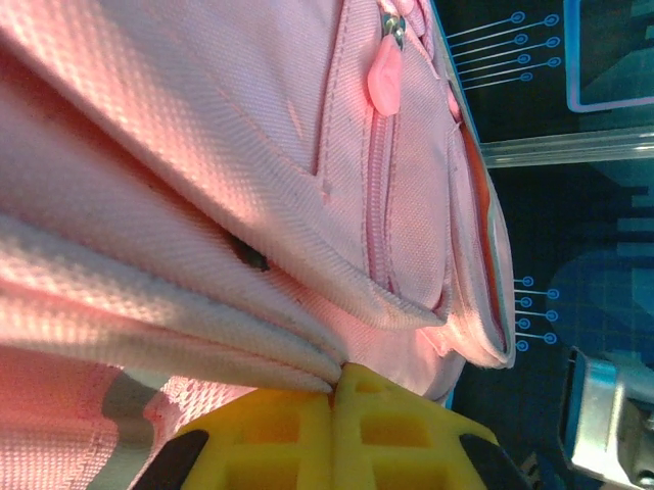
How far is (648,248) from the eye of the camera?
0.608 metres

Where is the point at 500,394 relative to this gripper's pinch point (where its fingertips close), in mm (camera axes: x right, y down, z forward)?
(275, 205, 537)

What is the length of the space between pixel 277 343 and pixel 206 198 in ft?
0.100

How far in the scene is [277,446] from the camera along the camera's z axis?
60mm

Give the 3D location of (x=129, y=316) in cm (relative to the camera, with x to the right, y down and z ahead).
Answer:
(-3.0, 1.1, 6.0)

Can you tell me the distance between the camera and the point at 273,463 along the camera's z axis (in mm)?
58

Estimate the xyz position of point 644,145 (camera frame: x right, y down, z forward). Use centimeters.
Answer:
(52.6, -16.4, 65.2)

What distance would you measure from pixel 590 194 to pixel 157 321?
2.597ft

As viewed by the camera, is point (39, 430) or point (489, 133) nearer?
point (39, 430)

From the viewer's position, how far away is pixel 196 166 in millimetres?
66

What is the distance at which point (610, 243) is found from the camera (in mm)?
636

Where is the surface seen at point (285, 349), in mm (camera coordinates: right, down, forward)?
(-8, 21, 78)

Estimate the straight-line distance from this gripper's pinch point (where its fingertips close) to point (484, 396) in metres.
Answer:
0.639

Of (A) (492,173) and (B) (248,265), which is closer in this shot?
(B) (248,265)

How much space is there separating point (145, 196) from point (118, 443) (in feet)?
0.167

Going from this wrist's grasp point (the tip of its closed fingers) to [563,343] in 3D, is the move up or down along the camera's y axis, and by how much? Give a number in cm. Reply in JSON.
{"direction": "down", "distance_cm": 12.0}

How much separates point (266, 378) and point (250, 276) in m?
0.020

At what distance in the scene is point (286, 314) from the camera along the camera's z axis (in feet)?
0.267

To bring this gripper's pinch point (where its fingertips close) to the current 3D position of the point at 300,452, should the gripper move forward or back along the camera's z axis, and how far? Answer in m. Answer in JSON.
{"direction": "back", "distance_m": 0.035}

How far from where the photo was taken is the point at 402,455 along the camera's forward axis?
5.8 cm

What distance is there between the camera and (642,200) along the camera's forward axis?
0.638 meters

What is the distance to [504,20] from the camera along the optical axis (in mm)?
547

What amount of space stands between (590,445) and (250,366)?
12.3cm

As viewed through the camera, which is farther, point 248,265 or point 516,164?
point 516,164

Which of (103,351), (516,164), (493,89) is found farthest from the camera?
(516,164)

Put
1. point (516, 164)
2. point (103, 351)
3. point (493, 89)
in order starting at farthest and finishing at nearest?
1. point (516, 164)
2. point (493, 89)
3. point (103, 351)
